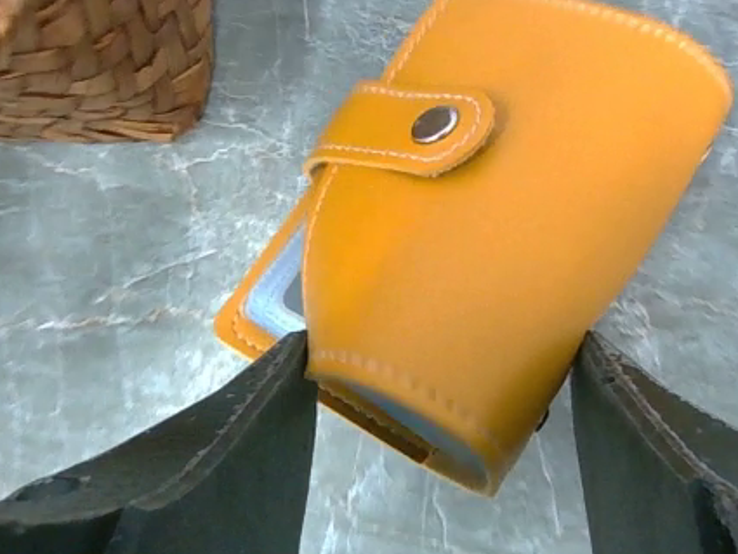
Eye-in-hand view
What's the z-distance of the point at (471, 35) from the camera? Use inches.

About 6.2 in.

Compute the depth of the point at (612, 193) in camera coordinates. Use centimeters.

About 13.9 cm.

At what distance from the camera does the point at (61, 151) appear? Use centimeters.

About 21.2 cm.

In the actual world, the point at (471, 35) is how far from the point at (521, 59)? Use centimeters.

About 1.4 cm.

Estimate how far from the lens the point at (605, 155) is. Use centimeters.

About 14.0 cm.

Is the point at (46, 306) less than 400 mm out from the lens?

Yes.

